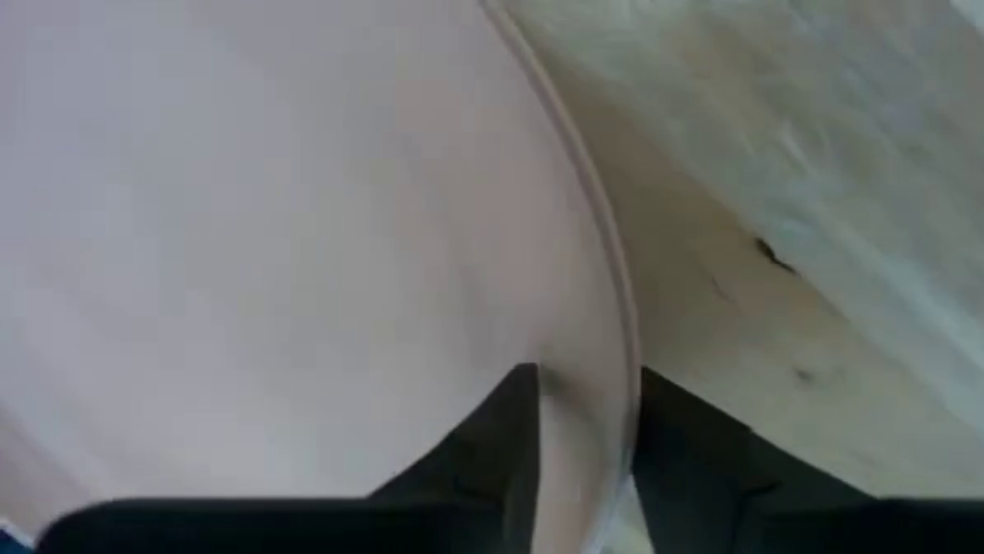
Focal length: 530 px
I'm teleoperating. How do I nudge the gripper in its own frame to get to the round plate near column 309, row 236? The gripper should go 6.3 cm left, 2.6 cm up and 2.5 cm forward.
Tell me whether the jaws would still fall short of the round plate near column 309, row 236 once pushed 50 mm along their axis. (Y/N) N
